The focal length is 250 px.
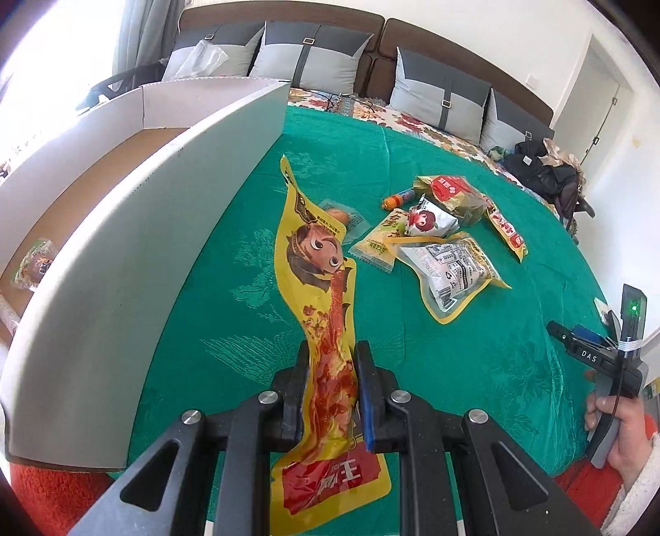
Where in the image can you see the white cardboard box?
[136, 231]

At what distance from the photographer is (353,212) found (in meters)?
0.279

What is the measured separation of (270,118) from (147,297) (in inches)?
10.95

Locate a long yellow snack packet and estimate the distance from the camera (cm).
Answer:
(317, 264), 10.7 cm

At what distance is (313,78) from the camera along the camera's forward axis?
0.949 m

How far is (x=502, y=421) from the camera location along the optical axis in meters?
0.159

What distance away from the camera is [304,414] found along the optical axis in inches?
3.00

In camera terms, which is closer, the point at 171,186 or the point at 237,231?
the point at 171,186

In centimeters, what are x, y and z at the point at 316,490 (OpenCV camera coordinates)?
(-0.6, 7.7, 7.1)

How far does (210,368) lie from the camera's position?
0.478 ft

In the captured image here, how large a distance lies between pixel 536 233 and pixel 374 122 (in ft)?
2.261

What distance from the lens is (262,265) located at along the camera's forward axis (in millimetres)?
206

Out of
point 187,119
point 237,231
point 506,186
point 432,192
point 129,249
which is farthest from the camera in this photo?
point 506,186

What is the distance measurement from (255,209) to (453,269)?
0.206m

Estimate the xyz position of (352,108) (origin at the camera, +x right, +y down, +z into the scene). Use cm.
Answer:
(8.2, -73.4, 87.8)

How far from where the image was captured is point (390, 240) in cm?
24.0

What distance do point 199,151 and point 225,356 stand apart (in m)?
0.140

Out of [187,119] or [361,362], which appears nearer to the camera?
[361,362]

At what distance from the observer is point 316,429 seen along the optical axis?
84 millimetres
